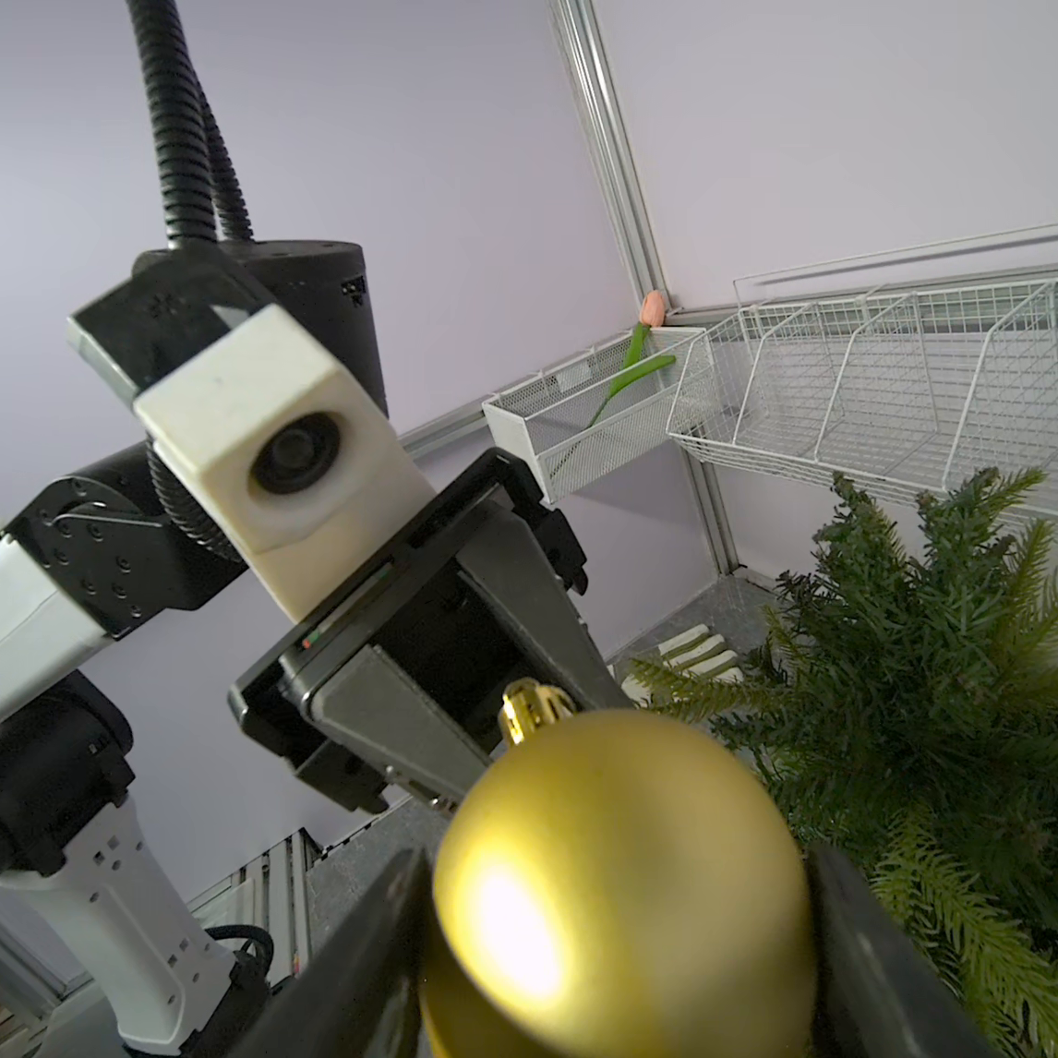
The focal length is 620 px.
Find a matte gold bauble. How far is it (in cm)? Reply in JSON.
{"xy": [618, 952], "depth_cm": 6.9}
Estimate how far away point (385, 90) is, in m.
0.706
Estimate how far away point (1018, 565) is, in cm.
28.3
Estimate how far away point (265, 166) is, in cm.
66.7
